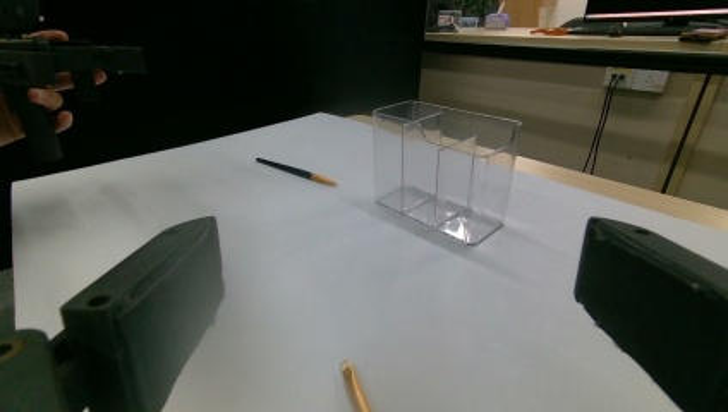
Which has more distance from the camera: the point at [342, 203] or the point at [550, 79]? Answer: point at [550, 79]
Which would the camera see as farther away: the point at [337, 30] or the point at [217, 263]? Answer: point at [337, 30]
Is the point at [313, 126] nearer to the camera than the point at [390, 215], or the other way round? Answer: point at [390, 215]
please estimate depth for the point at [162, 237]
Report lengths in mm. Answer: 73
